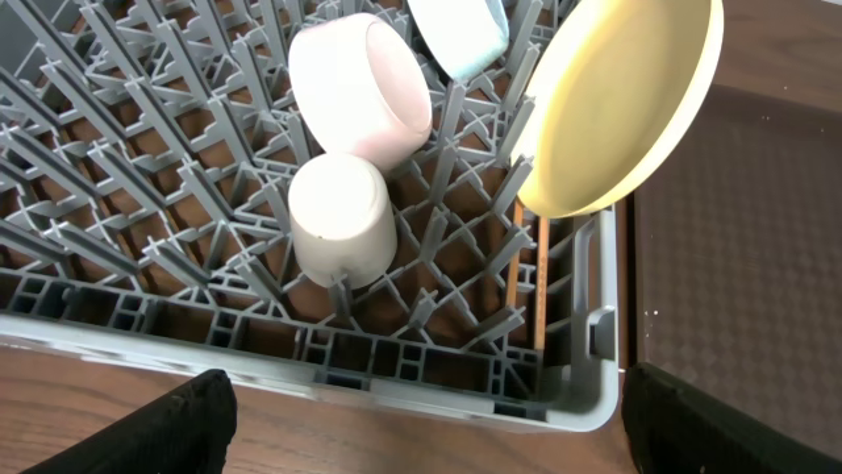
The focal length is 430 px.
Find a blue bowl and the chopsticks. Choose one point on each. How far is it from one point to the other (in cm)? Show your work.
Blue bowl: at (459, 32), depth ≈ 32.7 cm
Chopsticks: at (540, 285), depth ≈ 33.5 cm
Gap in the image plane ≈ 20.5 cm
Depth gap = 33.5 - 32.7 = 0.8 cm
Total distance = sqrt(gap in the image plane^2 + depth gap^2) = sqrt(20.5^2 + 0.8^2) = 20.5 cm
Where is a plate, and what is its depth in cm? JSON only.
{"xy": [619, 107], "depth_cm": 29.3}
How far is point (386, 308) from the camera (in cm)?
32.8
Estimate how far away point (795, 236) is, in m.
0.405
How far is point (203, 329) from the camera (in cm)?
31.0
